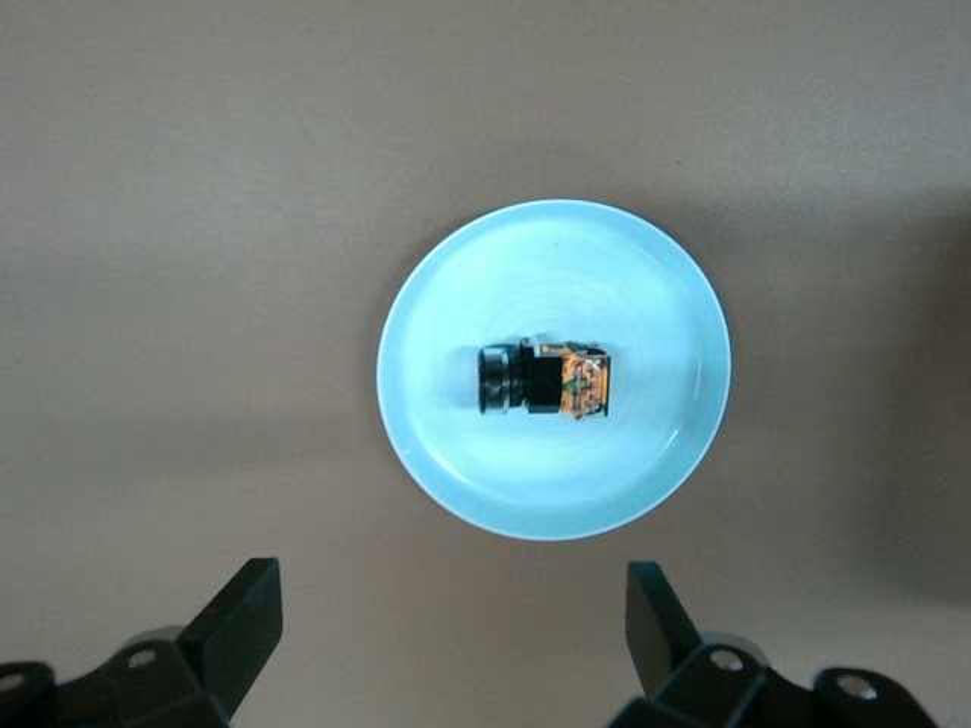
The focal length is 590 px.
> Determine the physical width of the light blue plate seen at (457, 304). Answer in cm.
approx. 19 centimeters
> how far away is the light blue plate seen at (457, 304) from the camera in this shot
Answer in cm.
approx. 31 centimeters
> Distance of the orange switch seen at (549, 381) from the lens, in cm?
approx. 30 centimeters
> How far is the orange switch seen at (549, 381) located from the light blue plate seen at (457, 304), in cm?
approx. 6 centimeters
